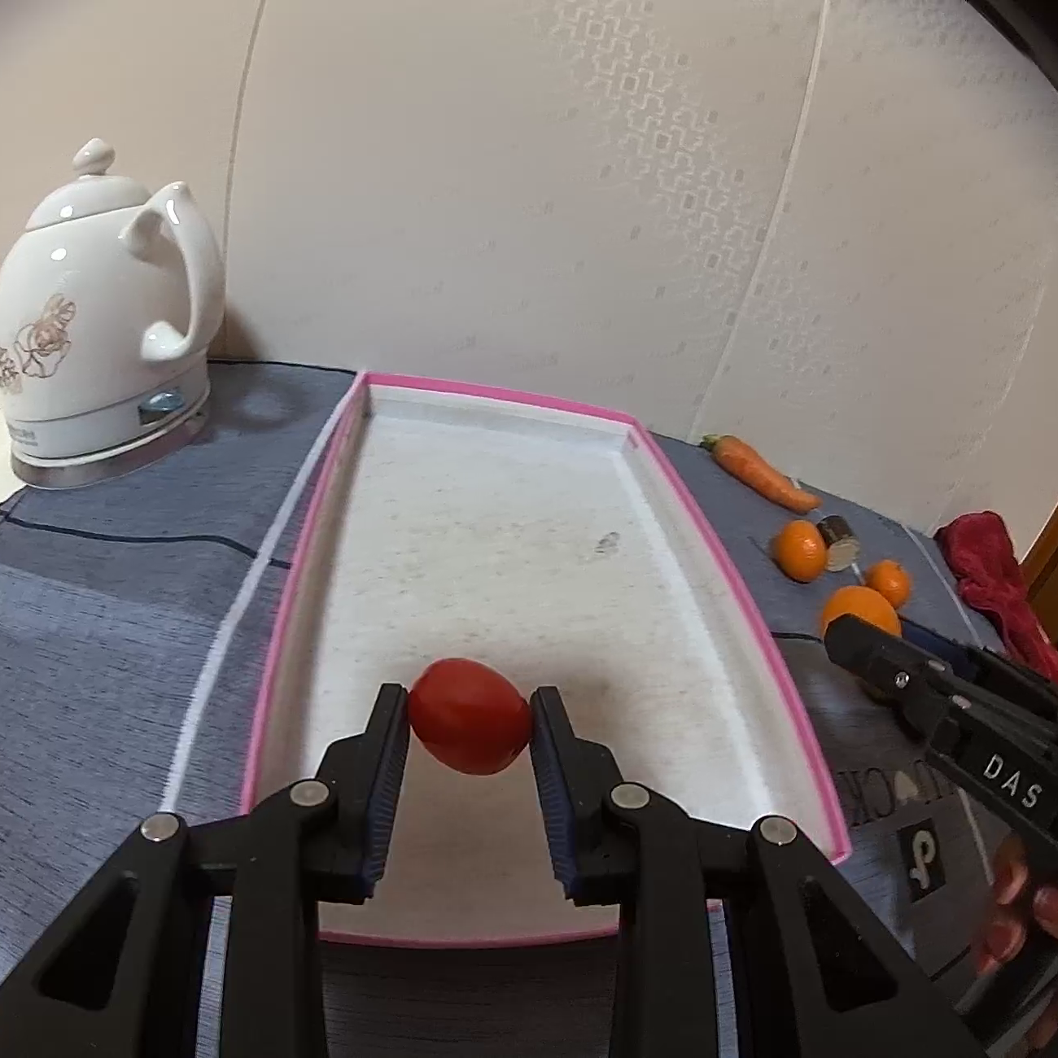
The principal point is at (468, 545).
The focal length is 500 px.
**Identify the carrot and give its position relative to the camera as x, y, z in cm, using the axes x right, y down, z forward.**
[21.5, -9.2, 35.7]

